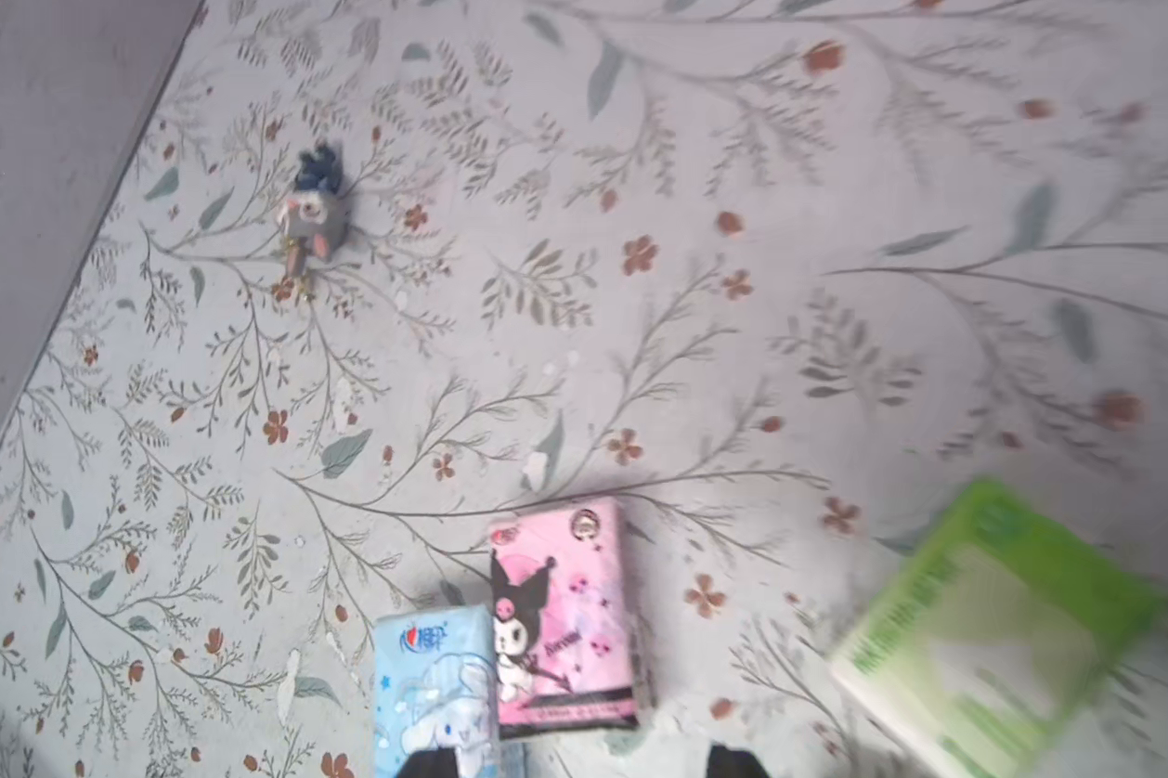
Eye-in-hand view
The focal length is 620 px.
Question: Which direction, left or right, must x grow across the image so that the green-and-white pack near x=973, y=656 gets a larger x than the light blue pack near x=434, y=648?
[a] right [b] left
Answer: [a]

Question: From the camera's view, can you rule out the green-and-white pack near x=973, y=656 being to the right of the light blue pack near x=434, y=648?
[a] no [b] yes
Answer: [a]

